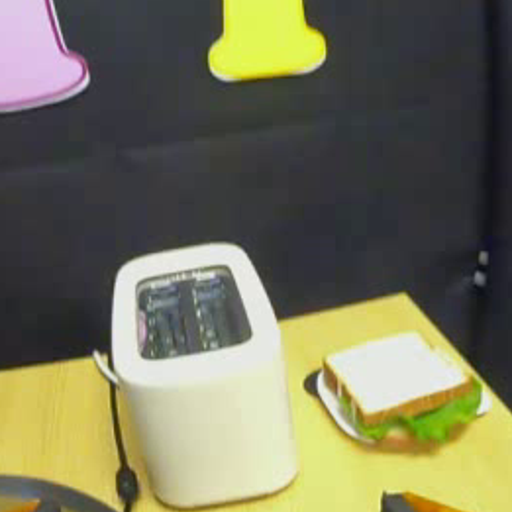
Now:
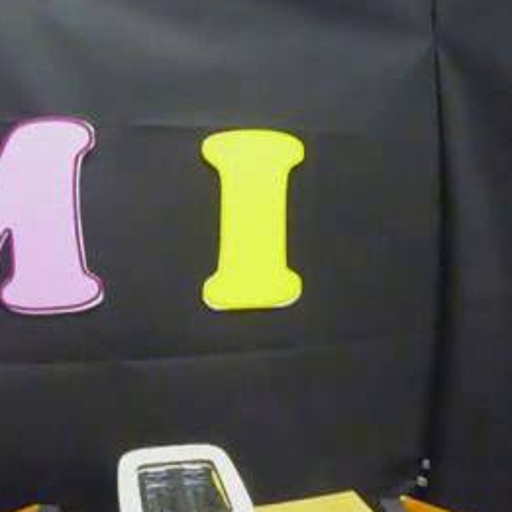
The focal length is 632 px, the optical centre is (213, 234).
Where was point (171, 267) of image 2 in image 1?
[166, 35]
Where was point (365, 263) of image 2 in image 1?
[400, 19]
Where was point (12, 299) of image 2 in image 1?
out of view
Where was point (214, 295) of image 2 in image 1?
[222, 63]
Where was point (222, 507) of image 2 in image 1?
[242, 328]
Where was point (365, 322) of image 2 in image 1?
[405, 87]
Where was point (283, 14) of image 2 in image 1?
out of view
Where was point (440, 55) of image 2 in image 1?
out of view
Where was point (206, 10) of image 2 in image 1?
out of view
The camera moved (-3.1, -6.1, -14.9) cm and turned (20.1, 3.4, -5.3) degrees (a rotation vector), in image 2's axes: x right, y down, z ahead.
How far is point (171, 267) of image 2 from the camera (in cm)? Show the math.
Match in image 1: (166, 35)
Lens distortion: too large to triangulate
Depth by eye ≈ 101.0 cm
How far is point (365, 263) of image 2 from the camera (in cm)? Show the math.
Match in image 1: (400, 19)
Lens distortion: too large to triangulate
Depth by eye ≈ 111.7 cm
